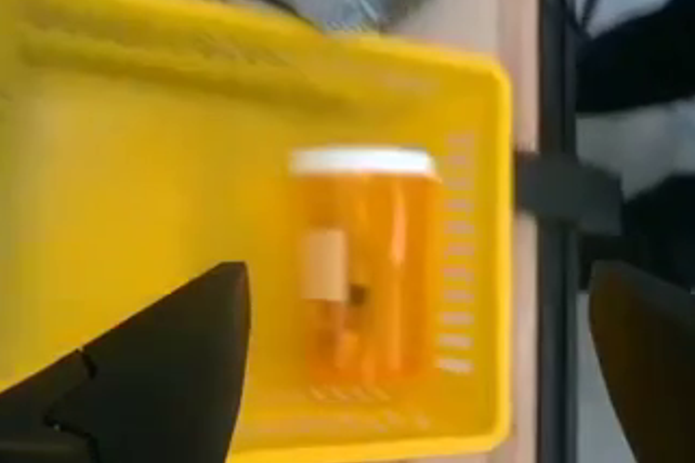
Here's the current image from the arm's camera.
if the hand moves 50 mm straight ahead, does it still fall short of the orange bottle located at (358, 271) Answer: Yes
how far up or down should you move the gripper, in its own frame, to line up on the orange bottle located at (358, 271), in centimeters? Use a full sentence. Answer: The up/down offset of the orange bottle located at (358, 271) from the tool axis, in the gripper's frame, is 4.5 cm down.
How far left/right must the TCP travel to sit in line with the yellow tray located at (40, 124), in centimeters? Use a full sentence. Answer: In the left-right direction, the yellow tray located at (40, 124) is displaced from the claw by 10.6 cm to the left.
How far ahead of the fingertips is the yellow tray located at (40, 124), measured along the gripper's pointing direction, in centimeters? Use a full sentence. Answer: The remaining forward travel before the fingers are even with the yellow tray located at (40, 124) is 10.0 cm.
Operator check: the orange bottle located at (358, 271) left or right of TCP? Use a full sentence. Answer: With the gripper as reference, the orange bottle located at (358, 271) sits to the left.
